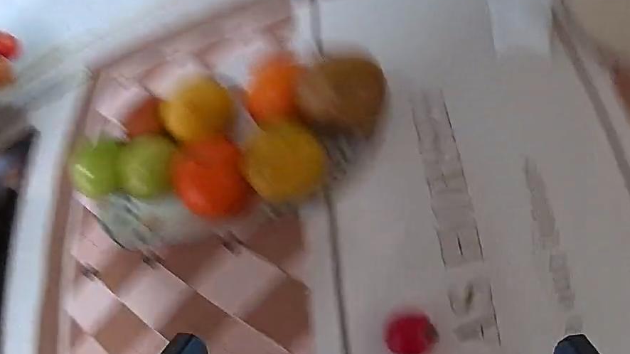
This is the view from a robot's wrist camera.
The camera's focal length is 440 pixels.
Question: What's the z-distance of the brown fruit at [340, 92] from the camera in m?
Answer: Relative to the camera, the brown fruit at [340, 92] sits at a depth of 0.278 m.

Question: What's the range from the camera to the orange at [210, 183] in m?
Answer: In camera coordinates, the orange at [210, 183] has a depth of 0.302 m.

Question: How wide must the gripper open to fit around the brown fruit at [340, 92] in m?
Answer: The real width of the brown fruit at [340, 92] is roughly 0.060 m.

Question: From the brown fruit at [340, 92], how far is the orange at [210, 183] in m?
Answer: A string stretched from the brown fruit at [340, 92] to the orange at [210, 183] would measure 0.115 m.

